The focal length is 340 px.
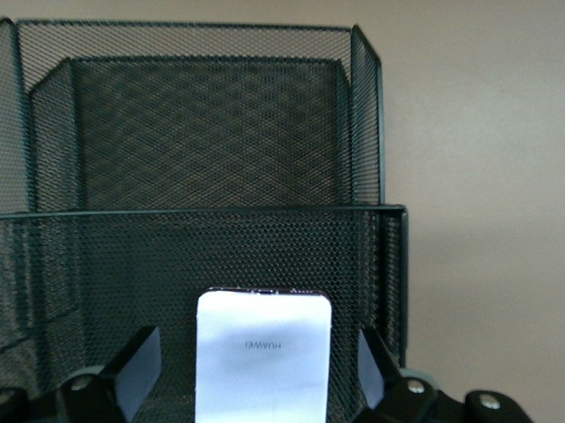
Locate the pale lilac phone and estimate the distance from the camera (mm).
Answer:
(263, 357), 185 mm

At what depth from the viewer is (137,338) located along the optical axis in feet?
0.443

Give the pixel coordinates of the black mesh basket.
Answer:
(213, 132)

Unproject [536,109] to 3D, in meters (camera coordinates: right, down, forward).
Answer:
(0.252, -0.104, 0.339)

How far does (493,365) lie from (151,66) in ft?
1.472

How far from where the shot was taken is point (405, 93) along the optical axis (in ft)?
1.079

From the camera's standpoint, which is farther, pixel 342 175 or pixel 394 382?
pixel 342 175

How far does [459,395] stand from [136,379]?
34.9cm

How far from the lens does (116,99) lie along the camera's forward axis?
0.308 metres

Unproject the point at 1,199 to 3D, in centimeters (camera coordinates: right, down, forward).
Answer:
(-25.6, -1.2, 30.5)

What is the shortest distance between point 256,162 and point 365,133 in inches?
4.75

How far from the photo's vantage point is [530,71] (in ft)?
1.105

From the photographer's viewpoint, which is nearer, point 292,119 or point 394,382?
point 394,382

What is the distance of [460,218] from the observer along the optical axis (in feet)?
1.113

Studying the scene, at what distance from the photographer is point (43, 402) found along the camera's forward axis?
105mm

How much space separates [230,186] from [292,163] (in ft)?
0.203

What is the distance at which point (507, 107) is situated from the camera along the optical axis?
1.106ft

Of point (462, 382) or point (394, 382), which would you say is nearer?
point (394, 382)

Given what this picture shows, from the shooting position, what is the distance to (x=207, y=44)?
313mm
